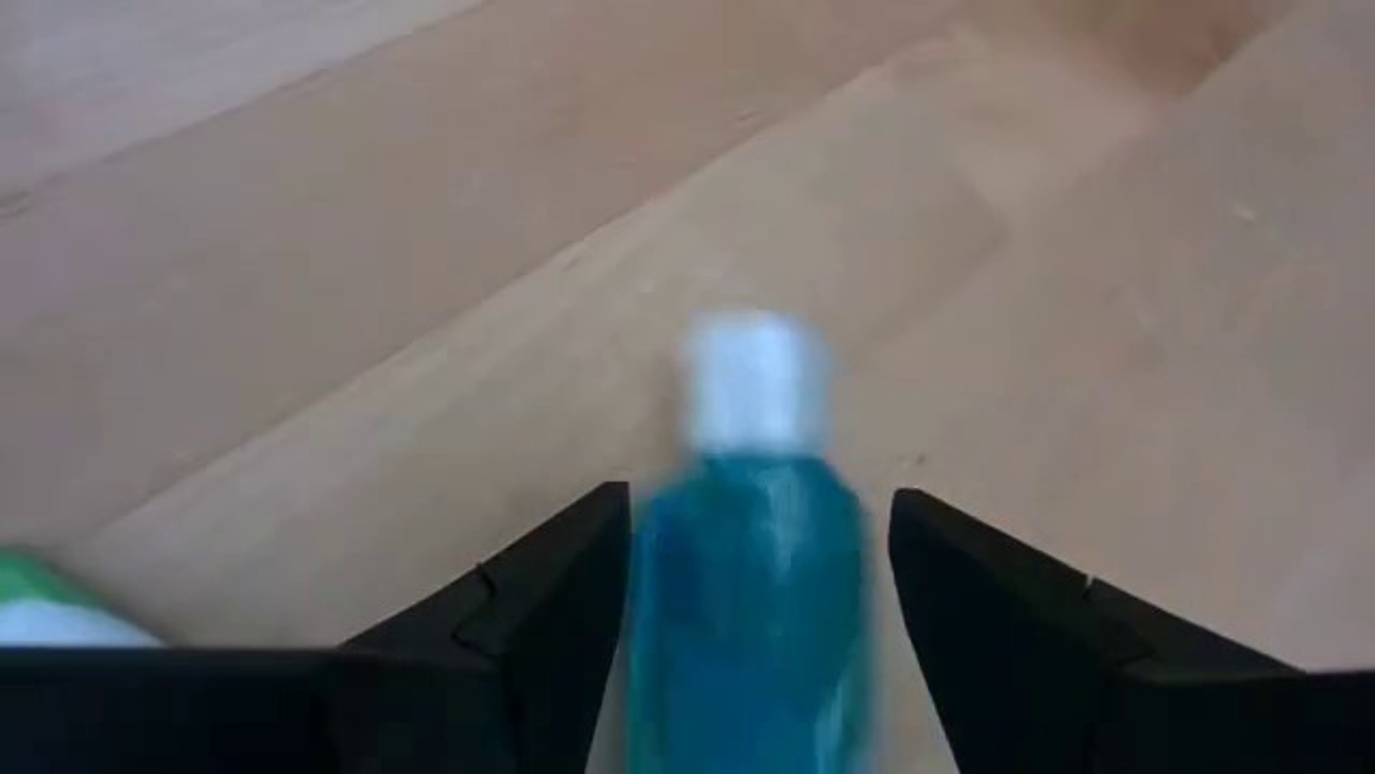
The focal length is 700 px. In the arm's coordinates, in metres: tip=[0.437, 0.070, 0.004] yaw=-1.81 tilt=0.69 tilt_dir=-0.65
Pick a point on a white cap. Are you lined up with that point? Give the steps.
White cap: at (755, 388)
Going straight down, the gripper lands at: (758, 515)
Offset right in the image: about -0.001 m
Offset up in the image: about 0.020 m
Image right, in the arm's axes = (cos(yaw), sin(yaw)) = (cos(-1.81), sin(-1.81)) = (-0.237, -0.972)
Image up, in the arm's axes = (-sin(yaw), cos(yaw)) = (0.972, -0.237)
Move = offset right * image right + offset up * image up = -0.001 * (-0.237, -0.972) + 0.020 * (0.972, -0.237) = (0.020, -0.004) m
Goal = tip + move = (0.437, 0.070) + (0.020, -0.004) = (0.457, 0.066) m
Length of the move = sqrt(0.020^2 + (-0.004)^2) = 0.02040 m
Lined up (within 0.02 m)? 0.02040 >= 0.02, so no
